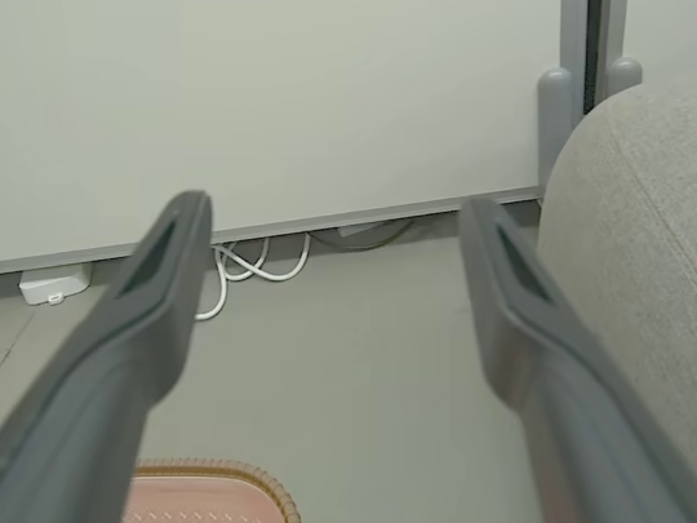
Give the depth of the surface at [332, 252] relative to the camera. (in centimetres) roughly 91 centimetres
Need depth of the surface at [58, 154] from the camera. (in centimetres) roughly 78 centimetres
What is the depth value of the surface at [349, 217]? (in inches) roughly 33 inches
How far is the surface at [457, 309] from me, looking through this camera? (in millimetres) roughly 790 millimetres
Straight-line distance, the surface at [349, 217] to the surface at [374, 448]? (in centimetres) roughly 31 centimetres
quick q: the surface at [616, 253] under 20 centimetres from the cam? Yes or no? no
